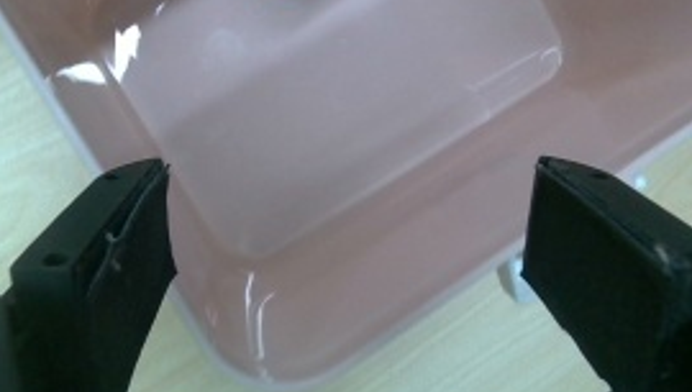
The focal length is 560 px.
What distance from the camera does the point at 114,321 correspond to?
75mm

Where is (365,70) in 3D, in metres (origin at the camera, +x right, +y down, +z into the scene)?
(0.009, -0.062, 0.271)

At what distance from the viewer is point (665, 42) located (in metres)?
0.23

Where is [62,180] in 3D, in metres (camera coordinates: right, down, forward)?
(-0.128, -0.007, 0.240)

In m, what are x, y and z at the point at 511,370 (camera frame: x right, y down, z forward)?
(0.086, 0.091, 0.309)

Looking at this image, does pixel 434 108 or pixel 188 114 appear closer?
pixel 188 114

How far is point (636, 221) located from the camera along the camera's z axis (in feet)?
0.26

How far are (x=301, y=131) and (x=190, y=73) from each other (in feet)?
0.19

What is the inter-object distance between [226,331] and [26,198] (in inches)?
5.51

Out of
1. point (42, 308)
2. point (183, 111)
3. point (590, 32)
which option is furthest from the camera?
point (590, 32)

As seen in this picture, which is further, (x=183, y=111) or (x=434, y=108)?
(x=434, y=108)

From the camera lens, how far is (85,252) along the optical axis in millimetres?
69

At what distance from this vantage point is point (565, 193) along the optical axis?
0.299 ft

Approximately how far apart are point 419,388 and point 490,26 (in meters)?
0.19

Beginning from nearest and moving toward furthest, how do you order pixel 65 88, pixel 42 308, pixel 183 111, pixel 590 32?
pixel 42 308 → pixel 65 88 → pixel 183 111 → pixel 590 32

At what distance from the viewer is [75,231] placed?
72 mm

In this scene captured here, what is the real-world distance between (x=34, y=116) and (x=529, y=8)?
246 millimetres

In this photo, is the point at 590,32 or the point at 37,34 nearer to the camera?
the point at 37,34

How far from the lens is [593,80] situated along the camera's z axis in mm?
274

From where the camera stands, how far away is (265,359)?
15.6 centimetres

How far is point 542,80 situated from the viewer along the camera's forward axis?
294 millimetres

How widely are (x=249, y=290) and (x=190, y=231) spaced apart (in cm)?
3.9

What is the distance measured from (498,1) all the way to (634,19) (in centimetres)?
6.4
